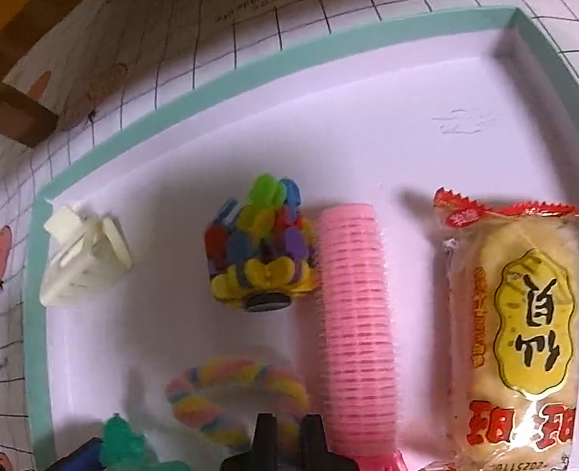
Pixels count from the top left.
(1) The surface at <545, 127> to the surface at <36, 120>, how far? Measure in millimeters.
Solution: Approximately 358 mm.
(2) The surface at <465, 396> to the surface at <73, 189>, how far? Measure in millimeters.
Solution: Approximately 240 mm.
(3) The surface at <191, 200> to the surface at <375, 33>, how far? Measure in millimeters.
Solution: Approximately 118 mm.
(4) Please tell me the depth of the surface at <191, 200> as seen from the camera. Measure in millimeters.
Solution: Approximately 184 mm.
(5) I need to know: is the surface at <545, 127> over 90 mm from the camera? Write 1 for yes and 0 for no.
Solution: 1
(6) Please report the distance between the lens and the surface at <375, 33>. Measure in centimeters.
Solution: Approximately 14.5 cm.
